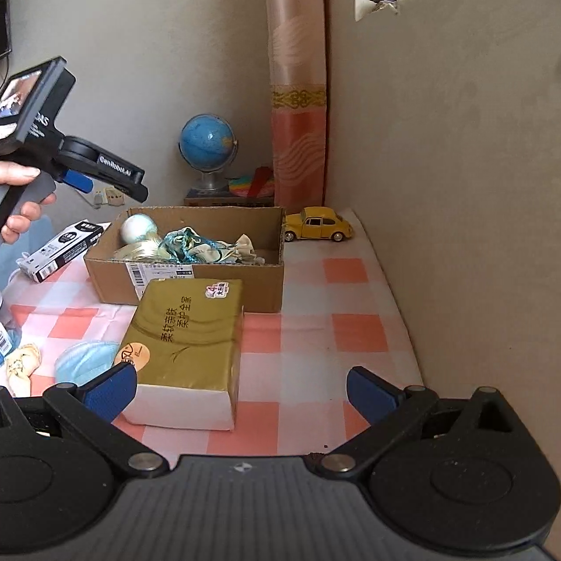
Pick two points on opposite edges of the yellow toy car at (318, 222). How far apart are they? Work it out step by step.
Physical span ≈ 4.8 cm
Endpoints: (318, 206), (318, 238)
Span in pixels = 238 - 206 = 32 px
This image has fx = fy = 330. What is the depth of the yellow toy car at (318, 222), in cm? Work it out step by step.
Depth = focal length · physical span / span in pixels = 330 · 4.8 / 32 = 49.5 cm
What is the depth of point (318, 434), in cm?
24.0
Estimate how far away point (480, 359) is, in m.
0.19
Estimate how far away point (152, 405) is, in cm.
23.1
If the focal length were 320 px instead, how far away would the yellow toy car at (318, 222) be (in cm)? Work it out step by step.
Depth = focal length · physical span / span in pixels = 320 · 4.8 / 32 = 48.0 cm
